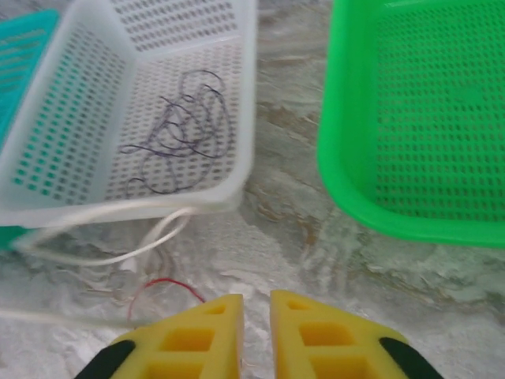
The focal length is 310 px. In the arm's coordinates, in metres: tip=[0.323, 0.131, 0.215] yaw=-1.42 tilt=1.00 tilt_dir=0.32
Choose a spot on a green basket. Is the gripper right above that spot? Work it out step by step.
Green basket: at (334, 178)
Spot straight below the gripper: (317, 346)
Offset right in the picture ≈ 0.033 m
Offset up in the picture ≈ 0.097 m
Picture right, in the arm's axes = (cos(yaw), sin(yaw)) = (cos(-1.42), sin(-1.42)) = (0.150, -0.989)
Picture up, in the arm's axes = (-sin(yaw), cos(yaw)) = (0.989, 0.150)
Move = offset right × picture right + offset up × picture up = 0.033 × (0.150, -0.989) + 0.097 × (0.989, 0.150) = (0.101, -0.018) m
Target = tip + move = (0.323, 0.131) + (0.101, -0.018) = (0.424, 0.113) m
Distance to move = √(0.101² + (-0.018)²) = 0.103 m
Lined up (within 0.02 m)? 0.103 ≥ 0.02, so no
